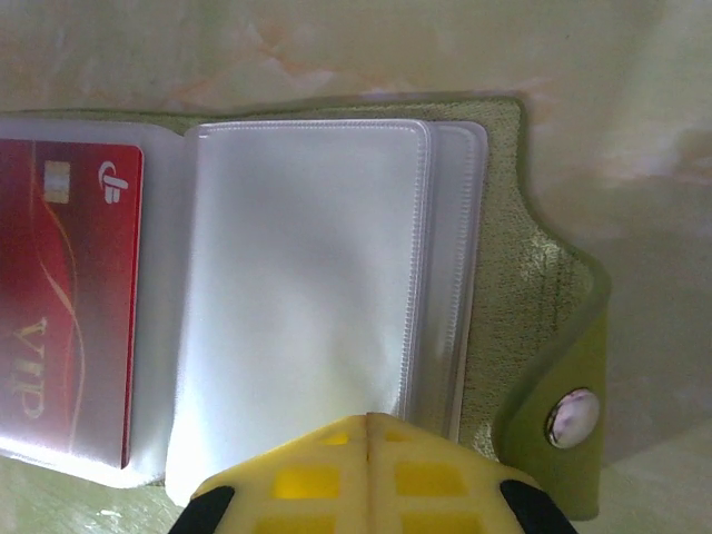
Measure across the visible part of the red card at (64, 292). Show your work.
True size: about 8.3 cm
Opposite edges: (58, 449), (71, 142)
Apparent size = sqrt((71 - 58)^2 + (449 - 142)^2) = 307 px
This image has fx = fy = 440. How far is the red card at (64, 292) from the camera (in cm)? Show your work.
Distance = focal length * true size / apparent size = 440 * 8.3 / 307 = 11.9 cm
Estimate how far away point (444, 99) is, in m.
0.093
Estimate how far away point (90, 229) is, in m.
0.110
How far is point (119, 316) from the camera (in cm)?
10.9
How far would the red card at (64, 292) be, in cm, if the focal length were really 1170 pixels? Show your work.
Distance = focal length * true size / apparent size = 1170 * 8.3 / 307 = 31.6 cm
